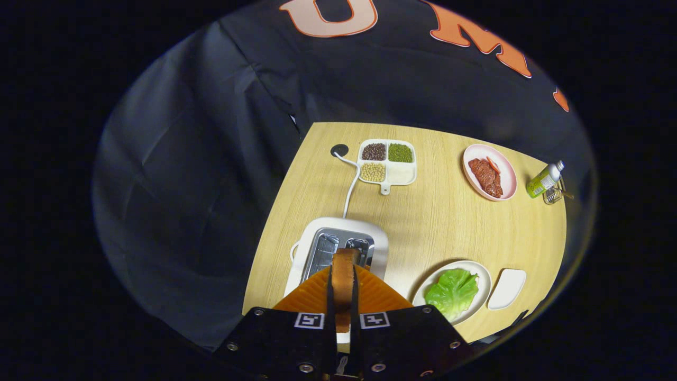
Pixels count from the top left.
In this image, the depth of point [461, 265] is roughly 28.2cm.
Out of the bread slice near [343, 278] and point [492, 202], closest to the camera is the bread slice near [343, 278].
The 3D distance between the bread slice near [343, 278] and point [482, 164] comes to 50.7cm.
